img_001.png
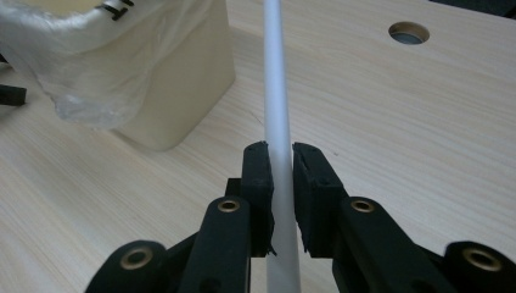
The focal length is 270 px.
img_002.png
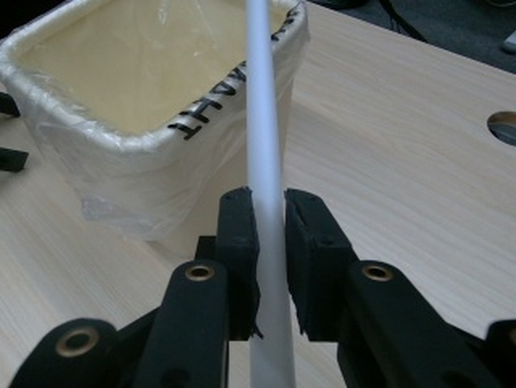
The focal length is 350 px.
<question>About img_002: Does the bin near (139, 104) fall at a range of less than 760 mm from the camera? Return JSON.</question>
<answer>{"value": true}</answer>
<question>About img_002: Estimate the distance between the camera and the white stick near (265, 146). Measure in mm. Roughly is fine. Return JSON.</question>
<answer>{"value_mm": 124}</answer>
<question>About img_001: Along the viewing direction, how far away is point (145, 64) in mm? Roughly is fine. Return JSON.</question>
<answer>{"value_mm": 190}</answer>
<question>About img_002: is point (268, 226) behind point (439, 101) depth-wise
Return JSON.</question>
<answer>{"value": false}</answer>
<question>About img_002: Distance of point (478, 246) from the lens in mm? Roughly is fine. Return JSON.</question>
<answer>{"value_mm": 289}</answer>
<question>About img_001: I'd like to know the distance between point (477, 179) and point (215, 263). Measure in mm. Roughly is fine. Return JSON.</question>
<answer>{"value_mm": 268}</answer>
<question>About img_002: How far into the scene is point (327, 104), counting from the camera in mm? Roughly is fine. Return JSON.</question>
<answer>{"value_mm": 387}</answer>
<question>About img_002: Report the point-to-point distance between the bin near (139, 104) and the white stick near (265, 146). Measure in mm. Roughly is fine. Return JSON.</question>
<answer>{"value_mm": 251}</answer>
